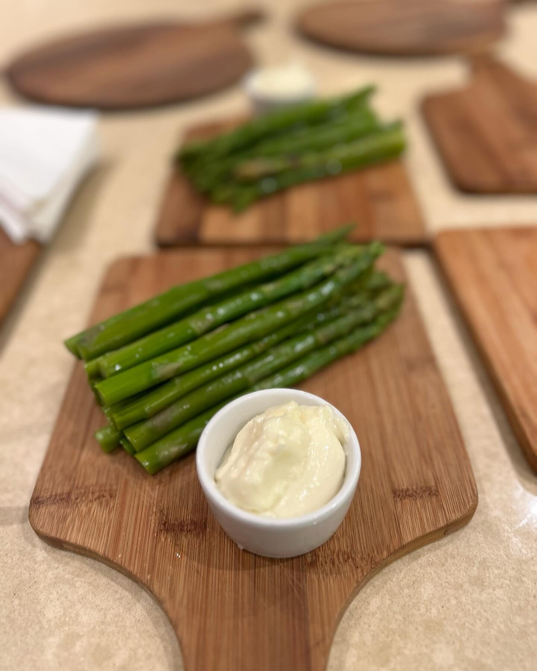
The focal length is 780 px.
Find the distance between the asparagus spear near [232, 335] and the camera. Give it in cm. 39.7 centimeters.
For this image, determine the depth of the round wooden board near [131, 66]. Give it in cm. 71.7 centimeters.
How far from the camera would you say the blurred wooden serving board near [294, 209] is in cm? 53.7 centimeters.
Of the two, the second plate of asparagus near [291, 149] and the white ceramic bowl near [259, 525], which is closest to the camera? The white ceramic bowl.
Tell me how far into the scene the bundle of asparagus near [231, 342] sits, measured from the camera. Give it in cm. 39.6 centimeters.
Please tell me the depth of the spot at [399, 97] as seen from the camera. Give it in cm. 69.6 centimeters.
